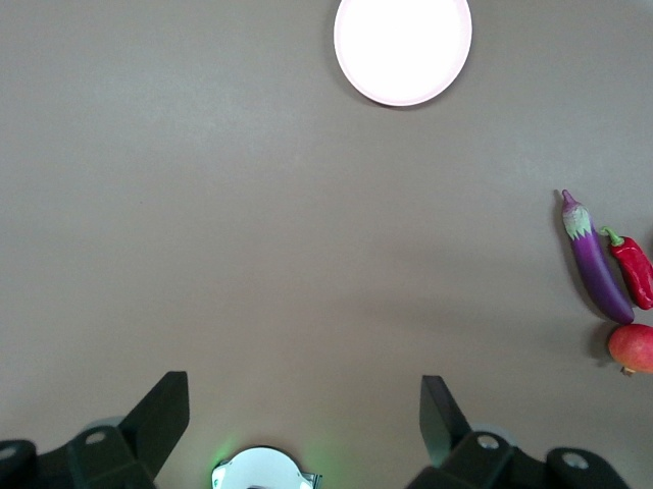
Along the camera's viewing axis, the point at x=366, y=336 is 26.9 in out.
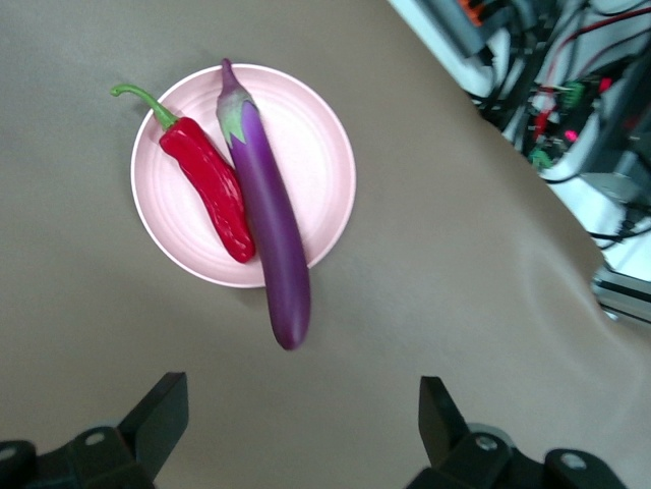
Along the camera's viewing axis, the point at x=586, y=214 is 19.6 in out.
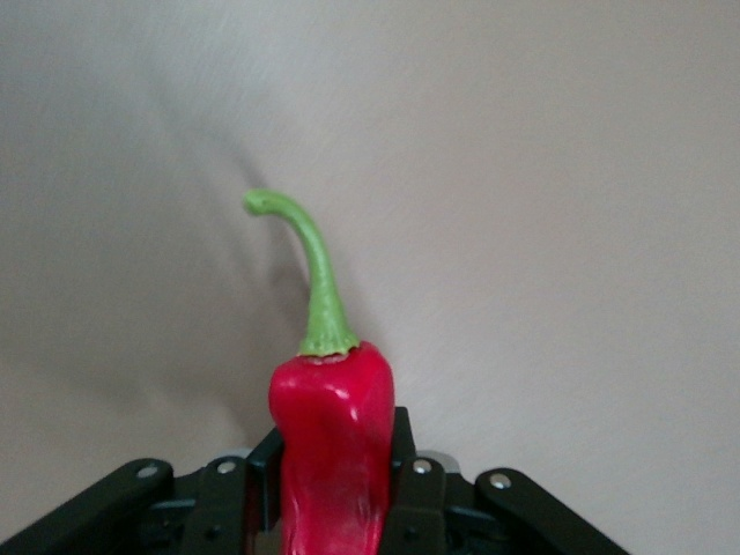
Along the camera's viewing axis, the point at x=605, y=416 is 7.4 in out.
